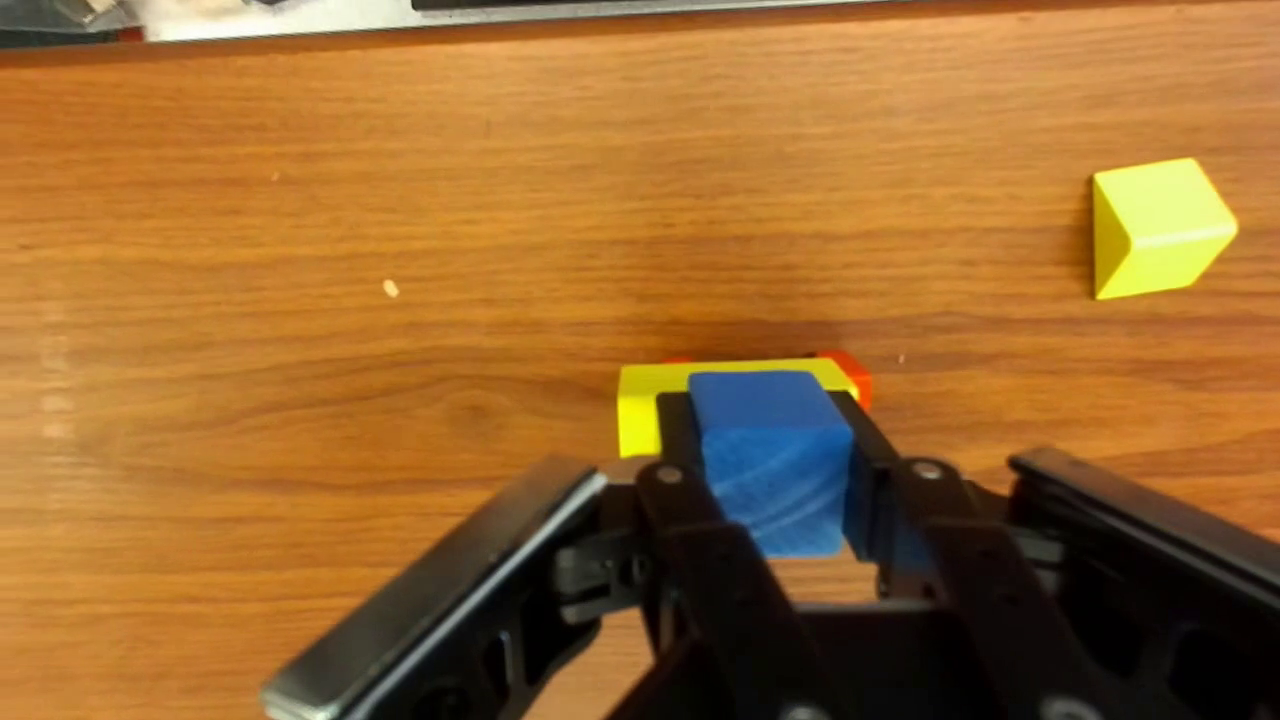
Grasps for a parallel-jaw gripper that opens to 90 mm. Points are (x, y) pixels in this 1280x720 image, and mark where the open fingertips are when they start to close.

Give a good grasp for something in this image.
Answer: [[1029, 273], [1265, 197]]

